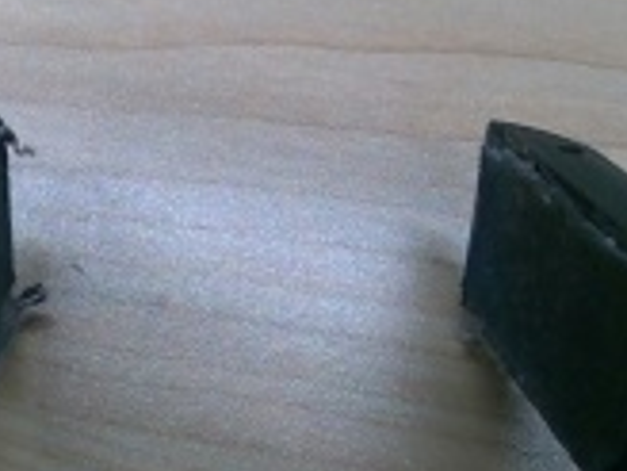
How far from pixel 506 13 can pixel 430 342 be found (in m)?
0.057

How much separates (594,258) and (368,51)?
2.42 inches

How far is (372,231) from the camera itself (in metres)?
0.118

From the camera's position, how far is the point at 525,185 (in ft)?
0.290

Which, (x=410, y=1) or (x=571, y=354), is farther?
(x=410, y=1)

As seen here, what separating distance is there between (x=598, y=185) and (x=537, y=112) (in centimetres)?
4.9

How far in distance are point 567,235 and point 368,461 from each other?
40mm

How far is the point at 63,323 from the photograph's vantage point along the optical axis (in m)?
0.105

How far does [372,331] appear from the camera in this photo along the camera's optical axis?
0.368 feet

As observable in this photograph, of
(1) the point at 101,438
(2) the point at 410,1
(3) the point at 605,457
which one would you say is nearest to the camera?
(3) the point at 605,457

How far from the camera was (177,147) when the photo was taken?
11.7cm

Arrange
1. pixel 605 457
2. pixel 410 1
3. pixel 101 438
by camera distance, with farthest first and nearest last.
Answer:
pixel 410 1 > pixel 101 438 > pixel 605 457

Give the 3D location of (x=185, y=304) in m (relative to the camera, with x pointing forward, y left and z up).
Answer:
(0.109, 0.017, -0.009)

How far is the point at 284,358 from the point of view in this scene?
0.356 feet

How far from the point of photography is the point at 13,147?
0.112 m

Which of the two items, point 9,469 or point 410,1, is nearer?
point 9,469

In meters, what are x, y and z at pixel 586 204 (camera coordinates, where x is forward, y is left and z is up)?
(0.081, -0.024, 0.003)

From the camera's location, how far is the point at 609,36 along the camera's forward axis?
0.452ft

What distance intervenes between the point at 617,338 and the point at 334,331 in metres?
0.042

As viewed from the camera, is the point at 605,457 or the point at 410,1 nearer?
the point at 605,457

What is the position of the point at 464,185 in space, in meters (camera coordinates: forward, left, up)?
(0.123, -0.021, 0.007)

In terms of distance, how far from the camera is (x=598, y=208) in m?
0.079

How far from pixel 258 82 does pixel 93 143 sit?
0.026 m
